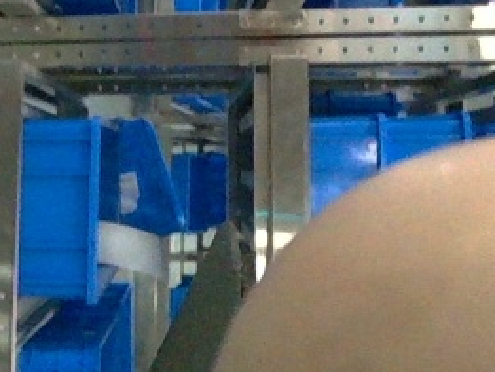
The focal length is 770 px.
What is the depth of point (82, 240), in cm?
145.6
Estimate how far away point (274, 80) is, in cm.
143.3
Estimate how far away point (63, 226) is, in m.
1.462
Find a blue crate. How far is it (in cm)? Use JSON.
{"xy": [69, 156], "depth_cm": 148.2}
